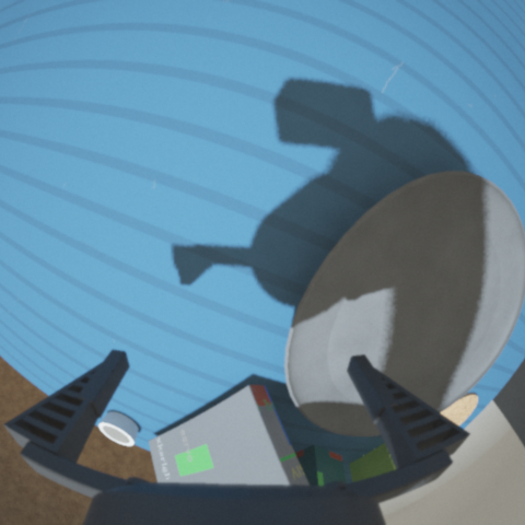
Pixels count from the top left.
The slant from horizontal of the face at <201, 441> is 58 degrees.
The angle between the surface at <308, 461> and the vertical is 0 degrees.
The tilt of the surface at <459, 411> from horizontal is 0 degrees.
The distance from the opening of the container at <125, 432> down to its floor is 0.014 meters.
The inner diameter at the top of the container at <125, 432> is 0.033 meters.
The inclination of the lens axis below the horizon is 71 degrees.
